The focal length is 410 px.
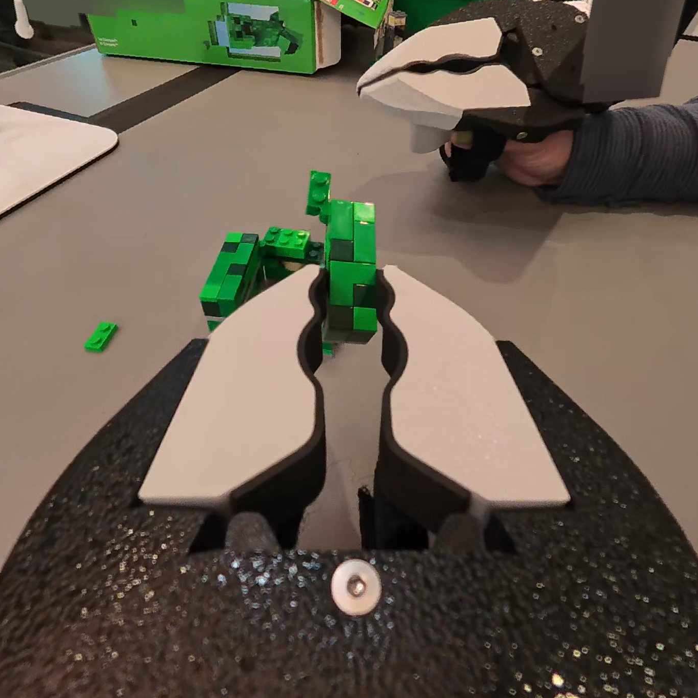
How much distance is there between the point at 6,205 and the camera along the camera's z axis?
262 millimetres

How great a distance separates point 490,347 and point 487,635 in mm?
56

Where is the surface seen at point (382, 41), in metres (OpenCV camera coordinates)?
(0.039, -0.365, 0.442)

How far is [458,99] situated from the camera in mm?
206

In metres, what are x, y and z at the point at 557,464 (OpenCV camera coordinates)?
(0.034, 0.018, 0.071)

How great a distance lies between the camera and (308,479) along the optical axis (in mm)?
76

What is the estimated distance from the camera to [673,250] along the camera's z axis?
0.27 metres

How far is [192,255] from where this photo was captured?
24.8 cm

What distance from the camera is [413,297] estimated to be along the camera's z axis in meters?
0.11

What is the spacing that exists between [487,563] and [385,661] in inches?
0.65

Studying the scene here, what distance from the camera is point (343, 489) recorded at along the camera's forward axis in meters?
0.17

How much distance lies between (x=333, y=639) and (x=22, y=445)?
0.18m

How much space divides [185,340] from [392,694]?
0.621ft

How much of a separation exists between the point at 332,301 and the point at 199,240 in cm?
16.3

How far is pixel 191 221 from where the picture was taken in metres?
0.27

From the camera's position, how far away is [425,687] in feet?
0.15

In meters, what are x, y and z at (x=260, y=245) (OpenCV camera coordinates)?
(-0.048, -0.057, 0.215)
